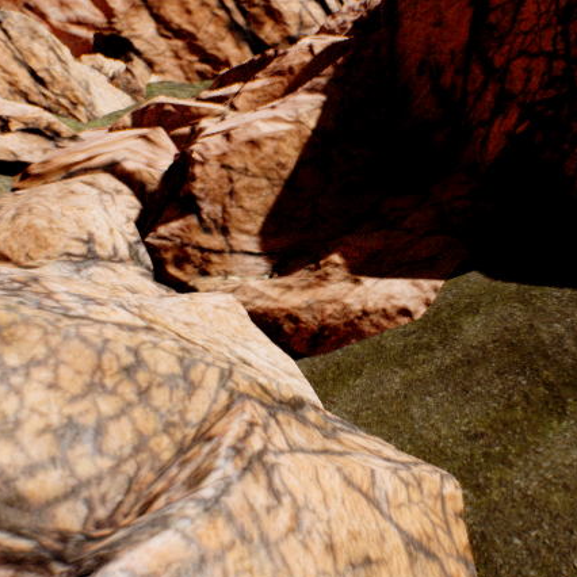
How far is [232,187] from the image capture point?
14.5 meters

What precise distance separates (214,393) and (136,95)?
31644 mm

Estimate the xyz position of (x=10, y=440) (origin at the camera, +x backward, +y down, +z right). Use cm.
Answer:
(-401, 126, -227)

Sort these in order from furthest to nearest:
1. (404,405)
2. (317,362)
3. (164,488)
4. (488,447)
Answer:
(317,362)
(404,405)
(488,447)
(164,488)

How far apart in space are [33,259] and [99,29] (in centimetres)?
3262

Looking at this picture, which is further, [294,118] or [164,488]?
[294,118]

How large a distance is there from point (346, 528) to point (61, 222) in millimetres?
10813

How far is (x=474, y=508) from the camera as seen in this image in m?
7.35

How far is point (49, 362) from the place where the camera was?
15.1ft

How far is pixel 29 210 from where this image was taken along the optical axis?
1218 centimetres

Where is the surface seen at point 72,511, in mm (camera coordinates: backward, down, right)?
(-4030, 1875, -1786)

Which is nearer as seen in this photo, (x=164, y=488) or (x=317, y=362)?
(x=164, y=488)

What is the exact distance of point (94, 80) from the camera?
29069 millimetres

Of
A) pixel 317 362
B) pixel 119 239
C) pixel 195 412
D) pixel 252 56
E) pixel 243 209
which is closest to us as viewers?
pixel 195 412

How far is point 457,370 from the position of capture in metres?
9.33

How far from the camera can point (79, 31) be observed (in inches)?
1388

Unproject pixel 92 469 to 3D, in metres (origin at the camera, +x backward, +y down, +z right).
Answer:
(-4.28, 1.63, -1.73)

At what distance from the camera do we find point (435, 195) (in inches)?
545

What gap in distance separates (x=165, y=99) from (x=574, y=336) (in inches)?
807

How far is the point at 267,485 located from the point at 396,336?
7.04 m

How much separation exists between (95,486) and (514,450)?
7016 millimetres

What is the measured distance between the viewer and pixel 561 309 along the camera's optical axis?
9.19 metres

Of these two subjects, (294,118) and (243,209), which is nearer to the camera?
(243,209)
